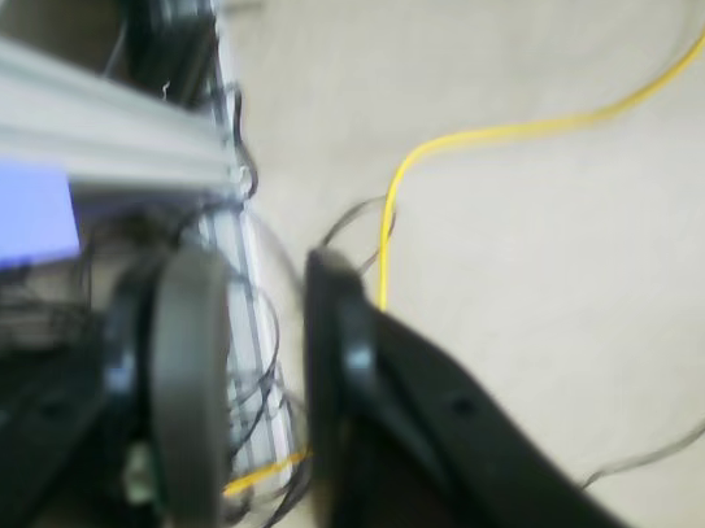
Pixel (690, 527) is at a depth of 84 cm.
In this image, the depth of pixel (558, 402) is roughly 84 cm.
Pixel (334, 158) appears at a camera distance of 82 cm.
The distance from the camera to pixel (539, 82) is 81 cm.
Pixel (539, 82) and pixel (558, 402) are 35 cm apart.
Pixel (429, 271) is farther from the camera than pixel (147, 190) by 30 cm.
